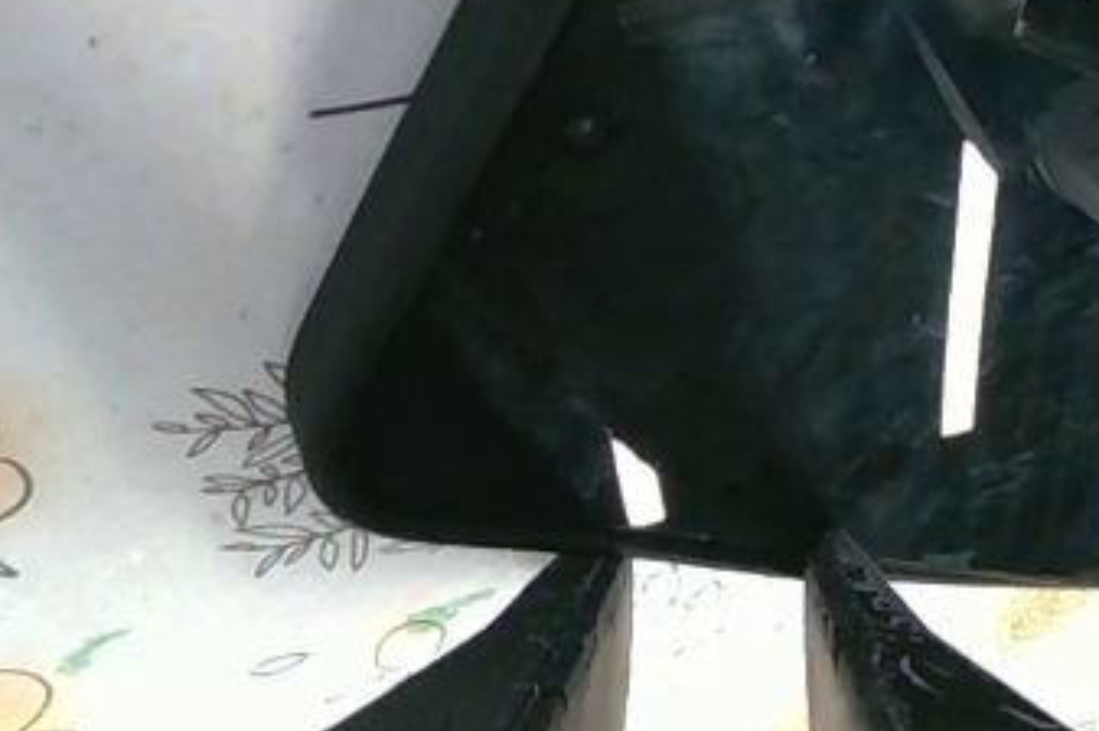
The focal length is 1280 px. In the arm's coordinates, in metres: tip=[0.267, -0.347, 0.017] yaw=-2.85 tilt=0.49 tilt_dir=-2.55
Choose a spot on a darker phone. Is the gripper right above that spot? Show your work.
Darker phone: at (820, 194)
Spot straight below the gripper: (709, 549)
Gap right in the picture ~ 0.008 m
Gap up in the picture ~ 0.051 m
Picture right, in the arm's axes = (cos(yaw), sin(yaw)) = (cos(-2.85), sin(-2.85)) = (-0.958, -0.287)
Picture up, in the arm's axes = (-sin(yaw), cos(yaw)) = (0.287, -0.958)
Move = gap right * picture right + gap up * picture up = 0.008 * (-0.958, -0.287) + 0.051 * (0.287, -0.958) = (0.007, -0.051) m
New position = tip + move = (0.267, -0.347) + (0.007, -0.051) = (0.274, -0.398) m
Length of the move = sqrt(0.007**2 + (-0.051)**2) = 0.051 m
Lined up (within 0.02 m)? 0.051 >= 0.02, so no
